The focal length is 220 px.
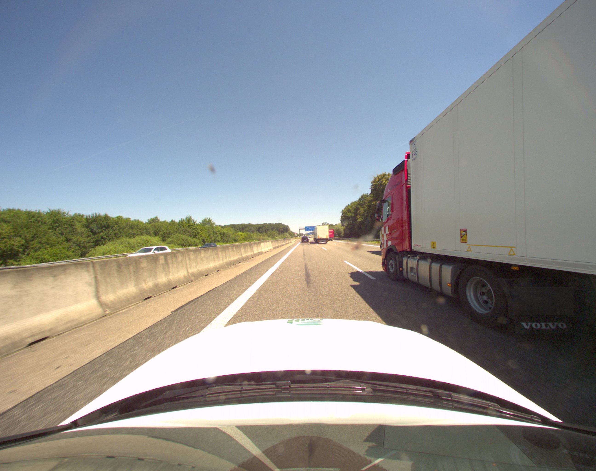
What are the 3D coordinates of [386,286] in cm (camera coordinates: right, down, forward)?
(248, 151, 656)

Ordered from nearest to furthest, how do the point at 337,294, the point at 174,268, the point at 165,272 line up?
the point at 337,294 → the point at 165,272 → the point at 174,268

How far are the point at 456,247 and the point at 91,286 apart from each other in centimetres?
733

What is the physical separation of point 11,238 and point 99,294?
164 feet

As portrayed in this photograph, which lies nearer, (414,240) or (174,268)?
(414,240)

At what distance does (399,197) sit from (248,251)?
12.7m

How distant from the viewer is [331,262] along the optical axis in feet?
42.5

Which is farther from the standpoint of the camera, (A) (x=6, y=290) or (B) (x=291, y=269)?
(B) (x=291, y=269)

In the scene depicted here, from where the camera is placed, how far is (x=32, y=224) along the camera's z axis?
39.0 meters

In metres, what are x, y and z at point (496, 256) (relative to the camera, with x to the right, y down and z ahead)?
(2.91, 0.33, 3.34)

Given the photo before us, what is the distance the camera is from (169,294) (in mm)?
6238

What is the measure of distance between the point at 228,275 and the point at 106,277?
4.60 m

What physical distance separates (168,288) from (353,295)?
17.8 ft

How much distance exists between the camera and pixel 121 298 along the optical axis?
5.14 metres

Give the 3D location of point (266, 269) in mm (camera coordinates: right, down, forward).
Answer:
(-1672, 1629, 10326)

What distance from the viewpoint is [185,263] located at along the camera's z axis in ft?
26.7

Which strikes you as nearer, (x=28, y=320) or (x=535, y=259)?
(x=535, y=259)

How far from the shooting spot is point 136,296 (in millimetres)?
5552

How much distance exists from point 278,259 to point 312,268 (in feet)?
16.3

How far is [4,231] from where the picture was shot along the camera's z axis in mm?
33990

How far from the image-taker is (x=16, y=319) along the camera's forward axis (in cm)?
334

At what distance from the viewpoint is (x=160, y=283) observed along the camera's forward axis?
6.55 m

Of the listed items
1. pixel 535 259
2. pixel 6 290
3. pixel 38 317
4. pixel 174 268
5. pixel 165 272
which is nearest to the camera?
pixel 535 259
